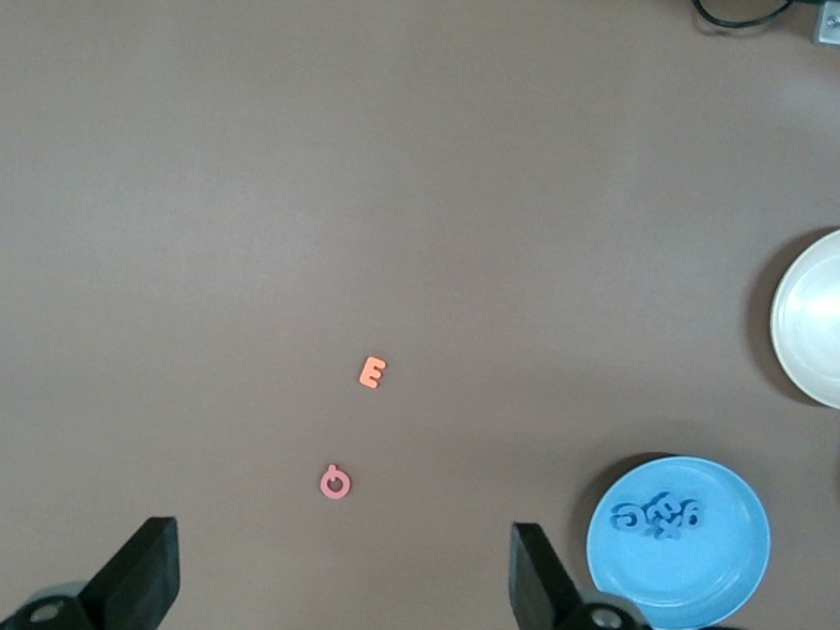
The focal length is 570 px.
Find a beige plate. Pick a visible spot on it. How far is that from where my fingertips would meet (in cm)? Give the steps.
Where the fingertips would meet: pixel (345, 549), depth ≈ 16.4 cm
Beige plate: pixel (811, 323), depth ≈ 60.7 cm
Forward = object depth - fingertip depth = 60.7 - 16.4 = 44.3 cm
Right of the fingertips ≈ 47.7 cm
Down from the fingertips ≈ -7.6 cm
Straight-line distance = sqrt(forward^2 + right^2 + down^2) = sqrt(44.3^2 + 47.7^2 + (-7.6)^2) = 65.5 cm
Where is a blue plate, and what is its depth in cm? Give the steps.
Pixel: (697, 592)
Opposite edges: (606, 490), (754, 591)
Size in the image = sqrt((754 - 606)^2 + (591 - 490)^2) = 179 px
Real size ≈ 20.0 cm
Depth = focal length * real size / size in the image = 570 * 20.0 / 179 = 63.7 cm
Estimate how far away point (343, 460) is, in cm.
63.6
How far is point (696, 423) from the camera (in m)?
0.625
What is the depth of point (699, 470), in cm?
61.5
